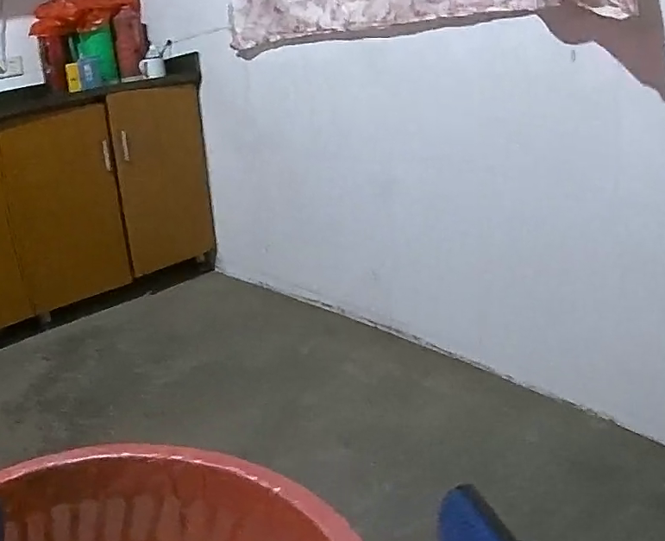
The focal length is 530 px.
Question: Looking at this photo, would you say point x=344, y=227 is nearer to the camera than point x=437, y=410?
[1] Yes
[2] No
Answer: [2] No

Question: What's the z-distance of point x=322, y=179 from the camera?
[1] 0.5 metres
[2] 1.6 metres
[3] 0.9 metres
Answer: [2] 1.6 metres

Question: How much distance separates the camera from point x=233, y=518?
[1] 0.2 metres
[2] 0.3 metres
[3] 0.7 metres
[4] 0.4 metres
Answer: [2] 0.3 metres

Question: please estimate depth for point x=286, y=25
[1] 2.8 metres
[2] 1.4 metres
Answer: [2] 1.4 metres

